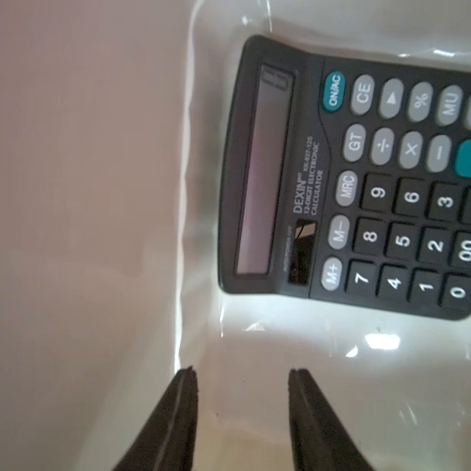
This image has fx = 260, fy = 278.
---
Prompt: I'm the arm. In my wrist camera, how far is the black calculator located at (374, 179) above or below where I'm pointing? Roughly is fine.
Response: up 2in

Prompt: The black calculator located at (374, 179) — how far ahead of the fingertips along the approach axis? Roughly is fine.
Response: ~3in

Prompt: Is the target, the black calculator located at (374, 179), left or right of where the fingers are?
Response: right

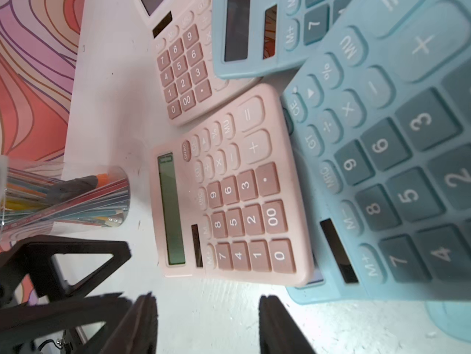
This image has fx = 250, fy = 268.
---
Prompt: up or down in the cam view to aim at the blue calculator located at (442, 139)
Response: up

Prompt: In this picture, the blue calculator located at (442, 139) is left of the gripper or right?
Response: right

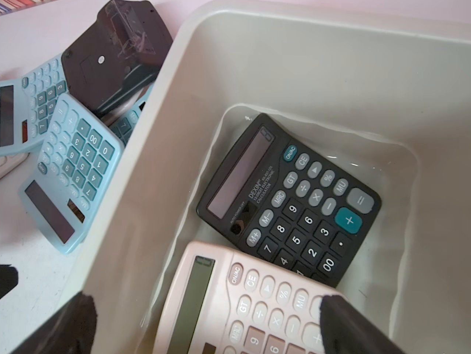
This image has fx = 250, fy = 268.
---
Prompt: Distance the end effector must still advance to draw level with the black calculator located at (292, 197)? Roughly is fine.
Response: ~6in

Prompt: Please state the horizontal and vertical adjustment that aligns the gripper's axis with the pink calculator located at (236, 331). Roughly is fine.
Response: right 1in and down 5in

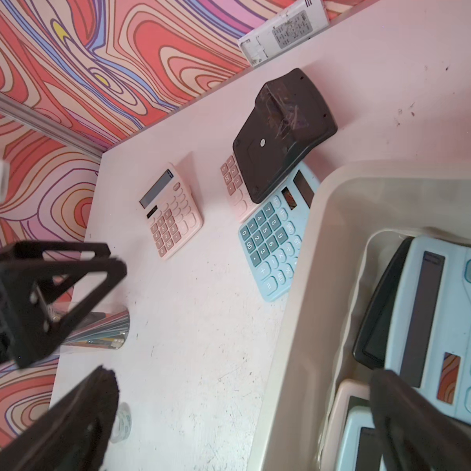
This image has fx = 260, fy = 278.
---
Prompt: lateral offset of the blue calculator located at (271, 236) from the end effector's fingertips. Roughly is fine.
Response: right 1in

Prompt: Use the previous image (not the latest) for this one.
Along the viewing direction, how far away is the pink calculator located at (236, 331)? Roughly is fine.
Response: ~8in

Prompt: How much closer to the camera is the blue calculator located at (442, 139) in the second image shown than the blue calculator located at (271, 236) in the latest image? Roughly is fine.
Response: 11in

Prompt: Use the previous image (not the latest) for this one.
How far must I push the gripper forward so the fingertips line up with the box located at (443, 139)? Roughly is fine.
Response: ~4in

